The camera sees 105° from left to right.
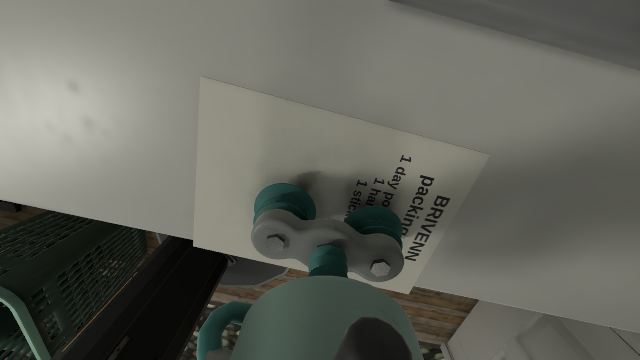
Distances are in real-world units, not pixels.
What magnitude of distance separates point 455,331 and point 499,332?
33.8cm

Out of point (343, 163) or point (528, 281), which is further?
point (528, 281)

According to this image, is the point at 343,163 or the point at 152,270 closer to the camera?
the point at 343,163

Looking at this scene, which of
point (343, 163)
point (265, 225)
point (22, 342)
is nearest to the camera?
point (265, 225)

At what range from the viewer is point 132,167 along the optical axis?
13.8cm

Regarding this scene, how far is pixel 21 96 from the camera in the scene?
12.4 cm

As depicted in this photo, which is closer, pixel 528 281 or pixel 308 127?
pixel 308 127

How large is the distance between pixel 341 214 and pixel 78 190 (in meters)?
0.156

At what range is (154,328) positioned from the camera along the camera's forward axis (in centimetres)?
60.5

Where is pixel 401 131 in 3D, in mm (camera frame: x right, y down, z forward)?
(41, -24, 123)

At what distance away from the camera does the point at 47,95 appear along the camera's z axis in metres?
0.123

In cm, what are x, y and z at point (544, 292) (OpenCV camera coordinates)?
(15.0, 7.5, 16.5)

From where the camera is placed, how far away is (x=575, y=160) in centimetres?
12.6

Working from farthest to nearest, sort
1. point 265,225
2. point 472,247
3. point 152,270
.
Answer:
point 152,270
point 472,247
point 265,225

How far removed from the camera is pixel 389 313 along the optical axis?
0.060 metres

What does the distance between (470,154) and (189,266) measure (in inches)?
33.69

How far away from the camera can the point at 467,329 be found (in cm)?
136.2

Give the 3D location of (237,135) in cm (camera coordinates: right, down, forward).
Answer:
(-4.3, -2.3, 12.7)

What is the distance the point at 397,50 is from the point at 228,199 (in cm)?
11.6

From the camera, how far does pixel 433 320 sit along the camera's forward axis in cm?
142.3

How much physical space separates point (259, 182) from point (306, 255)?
0.051m

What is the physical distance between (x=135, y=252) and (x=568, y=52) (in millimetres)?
1513

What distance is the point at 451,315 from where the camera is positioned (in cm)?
139.9
